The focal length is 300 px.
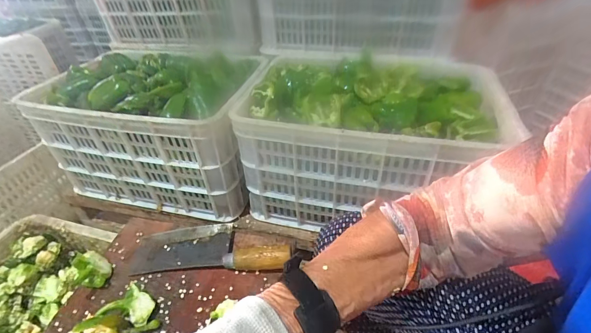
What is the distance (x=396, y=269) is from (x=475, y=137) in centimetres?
41.2

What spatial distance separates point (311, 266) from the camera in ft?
0.882

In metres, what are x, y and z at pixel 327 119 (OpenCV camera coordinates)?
(0.060, -0.089, 0.580)

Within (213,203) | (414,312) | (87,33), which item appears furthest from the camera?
(87,33)

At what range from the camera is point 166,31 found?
38.43 inches

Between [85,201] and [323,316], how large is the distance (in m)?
0.918

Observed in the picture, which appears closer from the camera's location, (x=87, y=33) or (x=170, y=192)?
(x=170, y=192)

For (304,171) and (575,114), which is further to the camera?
(304,171)

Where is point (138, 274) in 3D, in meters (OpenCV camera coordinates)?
(-0.234, 0.160, 0.452)

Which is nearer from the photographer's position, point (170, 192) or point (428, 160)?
point (428, 160)

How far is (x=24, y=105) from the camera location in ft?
2.264

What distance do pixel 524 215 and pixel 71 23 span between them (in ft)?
8.167

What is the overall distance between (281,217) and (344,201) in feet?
0.558

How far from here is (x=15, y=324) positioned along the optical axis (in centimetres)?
48.0

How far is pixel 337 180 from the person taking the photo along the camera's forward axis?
599mm

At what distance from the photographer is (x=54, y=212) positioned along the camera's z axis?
36.67 inches

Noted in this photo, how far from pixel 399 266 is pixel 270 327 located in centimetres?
13.4

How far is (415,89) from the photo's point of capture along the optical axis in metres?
0.667

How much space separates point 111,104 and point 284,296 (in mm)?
624

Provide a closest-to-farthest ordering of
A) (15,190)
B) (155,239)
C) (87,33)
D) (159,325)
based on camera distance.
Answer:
(159,325) < (155,239) < (15,190) < (87,33)

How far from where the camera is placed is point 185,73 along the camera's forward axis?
0.869 meters

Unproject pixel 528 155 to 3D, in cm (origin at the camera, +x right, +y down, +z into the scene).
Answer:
(17.1, -0.8, 22.6)

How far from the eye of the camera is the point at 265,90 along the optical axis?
25.15 inches
